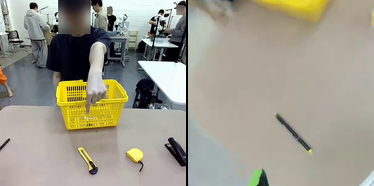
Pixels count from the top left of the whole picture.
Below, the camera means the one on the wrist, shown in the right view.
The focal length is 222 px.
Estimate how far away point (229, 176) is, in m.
1.620
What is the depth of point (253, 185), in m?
0.116
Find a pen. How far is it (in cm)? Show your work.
Pixel: (294, 132)
Edge pixels: (275, 114), (312, 152)
Size in pixels = √((312 - 275)² + (152 - 114)²) = 53 px
Real size ≈ 13.5 cm
Depth = focal length × real size / size in pixels = 222 × 13.5 / 53 = 56.5 cm
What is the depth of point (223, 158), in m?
1.619
